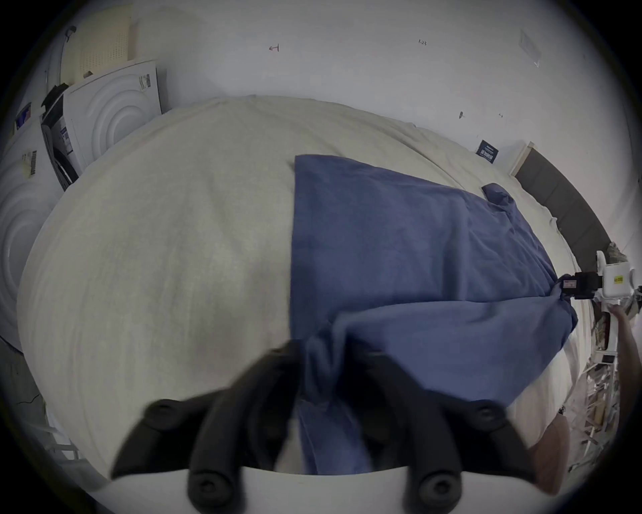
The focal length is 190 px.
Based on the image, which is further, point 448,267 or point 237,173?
point 237,173

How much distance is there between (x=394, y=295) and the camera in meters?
0.157

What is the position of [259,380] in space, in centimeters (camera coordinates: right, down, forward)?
(-2.5, 5.0, 6.4)

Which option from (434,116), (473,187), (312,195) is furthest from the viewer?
(434,116)

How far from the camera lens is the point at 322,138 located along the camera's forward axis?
315mm

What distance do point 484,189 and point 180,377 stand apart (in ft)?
2.115

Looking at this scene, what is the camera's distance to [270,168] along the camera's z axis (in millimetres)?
230

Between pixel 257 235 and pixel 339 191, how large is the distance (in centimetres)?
11.2

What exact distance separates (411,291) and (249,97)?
89.5 centimetres

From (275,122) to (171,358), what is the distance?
45.0 cm

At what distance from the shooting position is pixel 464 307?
0.153m

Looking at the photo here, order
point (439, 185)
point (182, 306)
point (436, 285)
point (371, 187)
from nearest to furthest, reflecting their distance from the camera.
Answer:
1. point (182, 306)
2. point (436, 285)
3. point (371, 187)
4. point (439, 185)

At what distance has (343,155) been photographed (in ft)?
0.927

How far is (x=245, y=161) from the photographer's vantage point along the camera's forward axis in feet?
0.771

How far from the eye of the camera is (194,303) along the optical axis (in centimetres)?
12.3

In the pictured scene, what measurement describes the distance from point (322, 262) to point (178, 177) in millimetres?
233

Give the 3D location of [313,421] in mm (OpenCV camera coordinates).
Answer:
(-5, 106, 94)

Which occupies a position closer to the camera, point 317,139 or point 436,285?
point 436,285

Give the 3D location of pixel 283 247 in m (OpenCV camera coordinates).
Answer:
(-0.034, -0.009, 0.164)

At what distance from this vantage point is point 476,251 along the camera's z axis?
20.9 cm

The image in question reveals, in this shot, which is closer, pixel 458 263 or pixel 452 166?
pixel 458 263

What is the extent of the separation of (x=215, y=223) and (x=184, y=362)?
5.06 inches

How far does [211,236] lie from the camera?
158mm
